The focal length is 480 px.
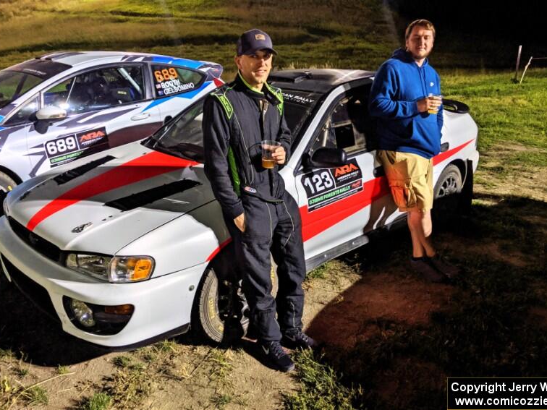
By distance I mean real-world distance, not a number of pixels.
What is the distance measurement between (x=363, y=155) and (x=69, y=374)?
8.00 ft

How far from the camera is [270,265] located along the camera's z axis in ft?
9.12

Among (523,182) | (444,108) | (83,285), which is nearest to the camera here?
(83,285)

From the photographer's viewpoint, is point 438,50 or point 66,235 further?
point 438,50

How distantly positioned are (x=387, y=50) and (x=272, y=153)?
133ft

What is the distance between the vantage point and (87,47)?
35125 millimetres

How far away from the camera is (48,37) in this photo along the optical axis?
34.9 meters

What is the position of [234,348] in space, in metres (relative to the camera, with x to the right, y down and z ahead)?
(-0.25, 0.93, 3.08)

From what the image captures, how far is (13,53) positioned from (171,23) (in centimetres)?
1339

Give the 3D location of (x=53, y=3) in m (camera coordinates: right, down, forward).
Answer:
(-17.52, -16.11, 38.13)

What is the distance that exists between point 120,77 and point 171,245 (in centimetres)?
336

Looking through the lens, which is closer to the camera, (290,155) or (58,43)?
(290,155)

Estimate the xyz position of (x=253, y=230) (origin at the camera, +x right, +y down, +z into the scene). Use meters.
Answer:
(-0.11, 0.14, 2.59)

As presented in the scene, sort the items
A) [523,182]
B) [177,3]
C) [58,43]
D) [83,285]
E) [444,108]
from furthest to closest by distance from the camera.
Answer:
[177,3], [58,43], [523,182], [444,108], [83,285]

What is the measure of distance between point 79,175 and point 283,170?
4.84 ft

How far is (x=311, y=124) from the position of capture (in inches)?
129

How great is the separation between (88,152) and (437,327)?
12.2 feet

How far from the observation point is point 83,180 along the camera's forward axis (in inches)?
129

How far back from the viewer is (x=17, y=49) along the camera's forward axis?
3259 cm

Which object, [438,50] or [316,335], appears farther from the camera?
[438,50]

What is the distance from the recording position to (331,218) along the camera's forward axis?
3.38 metres

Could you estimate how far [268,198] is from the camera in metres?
2.63

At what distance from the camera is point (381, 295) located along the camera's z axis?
368cm
